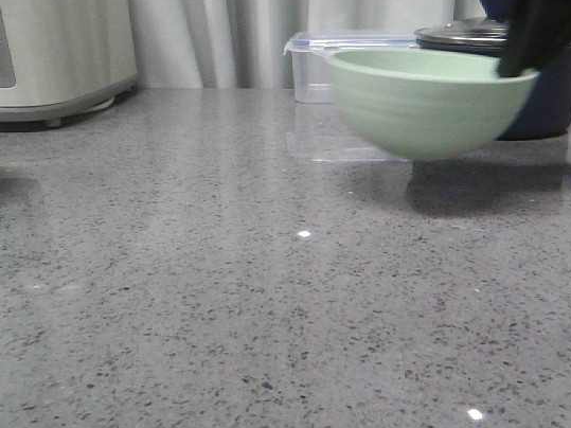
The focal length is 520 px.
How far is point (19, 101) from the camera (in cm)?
50.0
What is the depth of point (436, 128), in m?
0.293
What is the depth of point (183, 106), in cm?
75.5
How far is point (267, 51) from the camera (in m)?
0.752
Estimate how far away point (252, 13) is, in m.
0.762
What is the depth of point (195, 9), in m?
0.780
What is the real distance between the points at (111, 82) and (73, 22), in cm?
9.3
